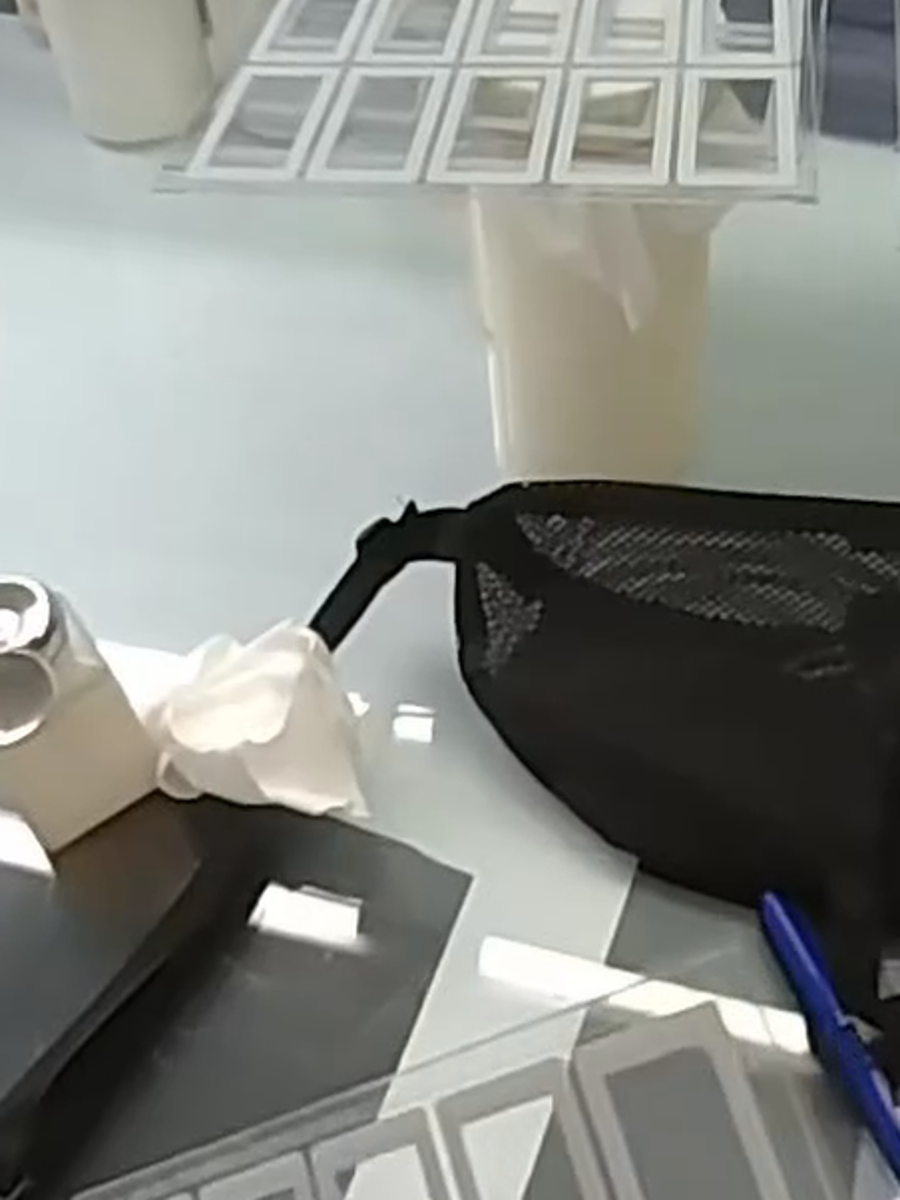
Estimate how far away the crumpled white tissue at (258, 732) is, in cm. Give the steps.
Edges: (146, 721), (360, 721)
Actual span: about 8.3 cm
Apparent span = 360 - 146 = 214 px
Focal length: about 1340 px
Depth = focal length * actual span / apparent span = 1340 * 8.3 / 214 = 52.0 cm
